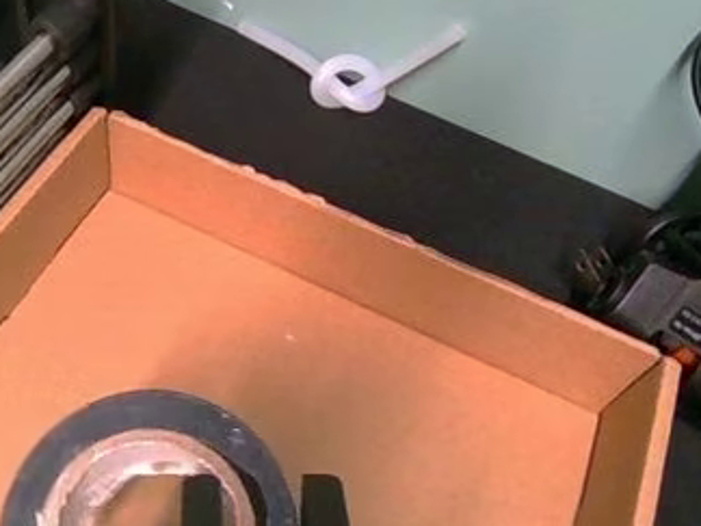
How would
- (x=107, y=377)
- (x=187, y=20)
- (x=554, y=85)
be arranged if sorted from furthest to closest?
(x=187, y=20), (x=554, y=85), (x=107, y=377)

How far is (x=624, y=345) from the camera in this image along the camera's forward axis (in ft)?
0.87

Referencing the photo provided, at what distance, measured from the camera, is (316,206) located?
272mm

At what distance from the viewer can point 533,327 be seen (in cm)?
27.4

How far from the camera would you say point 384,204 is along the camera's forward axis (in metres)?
0.33

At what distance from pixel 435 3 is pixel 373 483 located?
0.579 ft

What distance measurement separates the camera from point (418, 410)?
0.916 feet

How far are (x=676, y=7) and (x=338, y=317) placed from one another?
148 mm

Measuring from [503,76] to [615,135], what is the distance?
4.7 centimetres

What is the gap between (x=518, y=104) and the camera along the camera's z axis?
34.0 cm

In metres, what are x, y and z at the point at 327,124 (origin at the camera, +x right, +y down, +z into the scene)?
(-0.010, -0.056, 0.348)

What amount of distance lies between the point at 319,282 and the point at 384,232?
38 mm

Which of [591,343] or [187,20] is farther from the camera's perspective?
[187,20]

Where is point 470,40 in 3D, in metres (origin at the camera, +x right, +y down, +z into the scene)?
(0.044, -0.084, 0.328)

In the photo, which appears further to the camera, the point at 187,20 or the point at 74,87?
the point at 187,20

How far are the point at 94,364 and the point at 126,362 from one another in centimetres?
1.0

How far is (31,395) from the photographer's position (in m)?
0.26

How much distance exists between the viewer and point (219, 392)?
0.27m

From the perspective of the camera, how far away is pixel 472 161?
1.148ft

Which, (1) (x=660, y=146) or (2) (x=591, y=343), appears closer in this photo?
(2) (x=591, y=343)

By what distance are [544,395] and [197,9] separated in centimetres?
22.2

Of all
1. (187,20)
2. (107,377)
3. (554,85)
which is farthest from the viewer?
(187,20)

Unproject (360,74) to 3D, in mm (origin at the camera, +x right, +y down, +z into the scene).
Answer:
(3, -77, 352)
